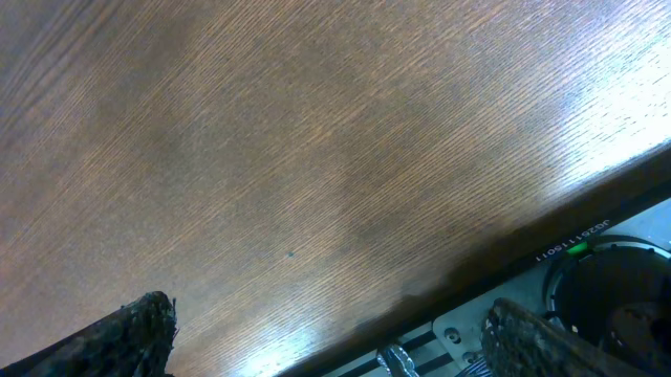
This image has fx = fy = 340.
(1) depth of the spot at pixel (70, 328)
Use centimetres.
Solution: About 34.9 cm
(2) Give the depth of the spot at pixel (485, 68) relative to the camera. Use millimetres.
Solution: About 210 mm
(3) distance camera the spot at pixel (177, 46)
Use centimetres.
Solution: About 25.6 cm
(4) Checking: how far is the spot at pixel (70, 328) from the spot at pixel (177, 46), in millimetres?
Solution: About 311 mm
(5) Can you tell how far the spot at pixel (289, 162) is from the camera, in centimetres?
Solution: About 25.3 cm
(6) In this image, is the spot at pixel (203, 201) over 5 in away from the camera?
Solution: Yes
